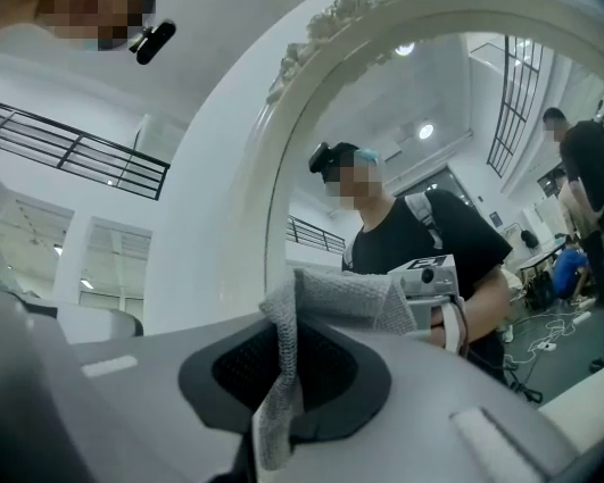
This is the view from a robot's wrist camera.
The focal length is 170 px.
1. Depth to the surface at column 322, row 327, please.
Around 8.5 centimetres
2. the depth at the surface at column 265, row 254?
Around 17.6 centimetres
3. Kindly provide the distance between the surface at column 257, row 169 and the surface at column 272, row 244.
Around 8.3 centimetres
